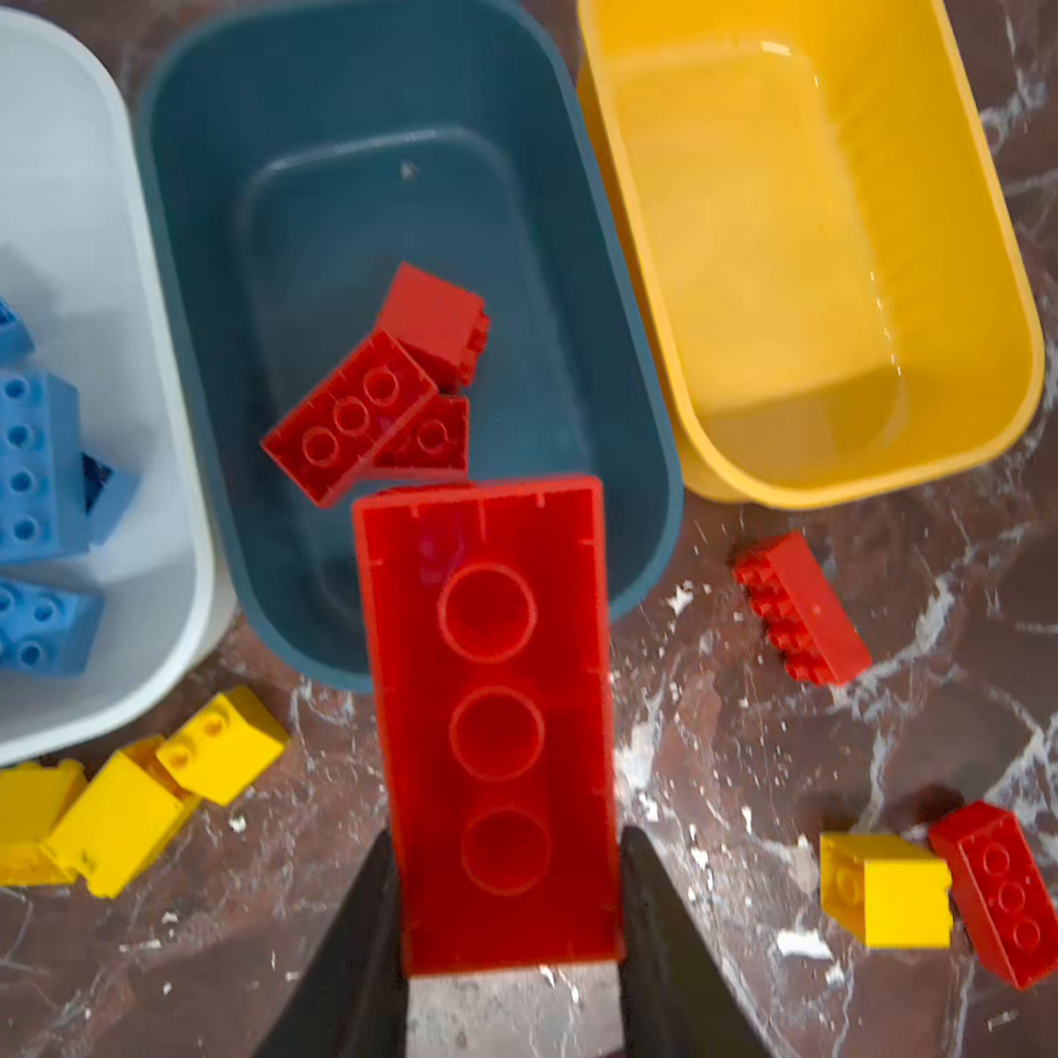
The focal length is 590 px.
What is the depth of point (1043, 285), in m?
0.328
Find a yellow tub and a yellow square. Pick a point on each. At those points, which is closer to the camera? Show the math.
Yellow tub: pixel (831, 284), depth ≈ 30.9 cm
Yellow square: pixel (132, 809), depth ≈ 22.0 cm
Comparison: 22.0 < 30.9
Closer: yellow square
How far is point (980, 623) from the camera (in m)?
0.302
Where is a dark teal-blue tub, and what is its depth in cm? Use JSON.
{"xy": [361, 137], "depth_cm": 27.8}
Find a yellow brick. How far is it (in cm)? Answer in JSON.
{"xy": [884, 879], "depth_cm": 25.0}
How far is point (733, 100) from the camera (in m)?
0.312
